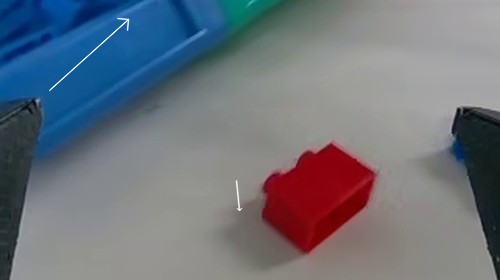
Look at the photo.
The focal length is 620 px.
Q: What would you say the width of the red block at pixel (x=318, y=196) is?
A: Around 24 mm
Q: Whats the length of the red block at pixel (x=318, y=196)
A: Around 36 mm
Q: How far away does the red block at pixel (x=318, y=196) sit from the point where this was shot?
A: Around 194 mm
